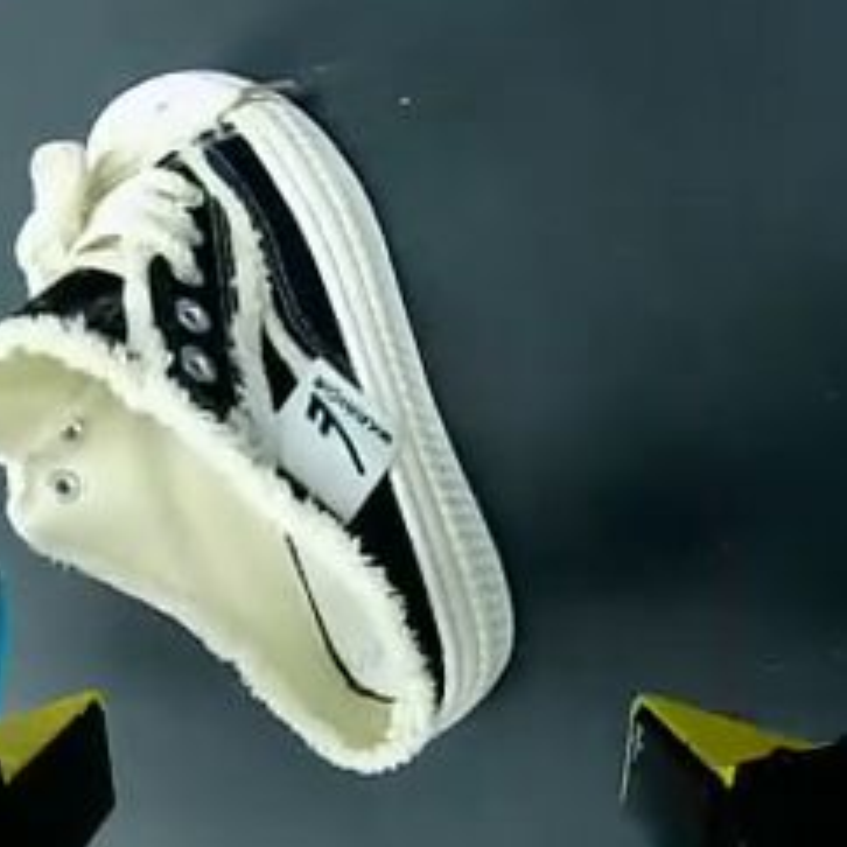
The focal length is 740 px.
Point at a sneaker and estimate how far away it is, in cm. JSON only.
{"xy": [204, 407], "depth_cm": 17.1}
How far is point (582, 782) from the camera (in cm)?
21.2
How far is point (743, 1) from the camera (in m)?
0.168
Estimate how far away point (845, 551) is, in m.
0.164
